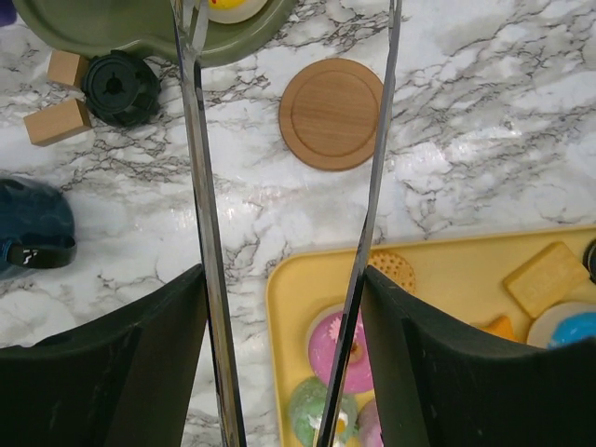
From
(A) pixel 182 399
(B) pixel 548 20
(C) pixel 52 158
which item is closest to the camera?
(A) pixel 182 399

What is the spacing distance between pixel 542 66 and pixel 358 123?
151 mm

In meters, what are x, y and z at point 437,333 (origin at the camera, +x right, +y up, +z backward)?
(0.029, -0.023, -0.078)

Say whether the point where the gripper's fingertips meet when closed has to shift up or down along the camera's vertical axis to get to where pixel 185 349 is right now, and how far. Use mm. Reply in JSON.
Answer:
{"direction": "down", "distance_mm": 20}

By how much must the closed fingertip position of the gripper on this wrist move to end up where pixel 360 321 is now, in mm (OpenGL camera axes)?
(51, -51, -121)

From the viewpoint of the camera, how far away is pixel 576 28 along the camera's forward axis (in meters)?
0.282

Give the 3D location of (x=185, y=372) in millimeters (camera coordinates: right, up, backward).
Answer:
(-37, -46, -117)

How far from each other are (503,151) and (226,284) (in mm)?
251

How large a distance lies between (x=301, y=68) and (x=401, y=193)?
0.433 ft

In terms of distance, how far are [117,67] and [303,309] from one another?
0.243 m

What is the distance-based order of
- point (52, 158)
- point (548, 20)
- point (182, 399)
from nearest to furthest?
1. point (182, 399)
2. point (548, 20)
3. point (52, 158)

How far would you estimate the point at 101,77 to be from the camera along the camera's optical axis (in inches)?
11.22

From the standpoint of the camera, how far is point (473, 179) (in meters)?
0.292

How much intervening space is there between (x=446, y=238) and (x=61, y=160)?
1.095 feet

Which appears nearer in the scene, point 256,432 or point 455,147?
point 455,147

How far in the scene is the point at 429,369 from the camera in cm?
7.2

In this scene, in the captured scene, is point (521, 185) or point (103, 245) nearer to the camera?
point (521, 185)

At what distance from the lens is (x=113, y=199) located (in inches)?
12.49

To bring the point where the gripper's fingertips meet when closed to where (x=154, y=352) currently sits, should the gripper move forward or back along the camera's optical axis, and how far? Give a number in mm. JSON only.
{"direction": "back", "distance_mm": 57}

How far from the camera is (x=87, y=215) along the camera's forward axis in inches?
12.59

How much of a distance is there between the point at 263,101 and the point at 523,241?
0.785ft

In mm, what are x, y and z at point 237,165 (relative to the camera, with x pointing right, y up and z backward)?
(-53, 53, -307)

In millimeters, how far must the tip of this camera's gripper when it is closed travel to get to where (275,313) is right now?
163

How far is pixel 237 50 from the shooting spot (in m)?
0.293

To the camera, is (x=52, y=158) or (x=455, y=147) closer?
(x=455, y=147)

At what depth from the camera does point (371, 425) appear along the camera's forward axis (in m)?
0.281

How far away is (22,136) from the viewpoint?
32.2cm
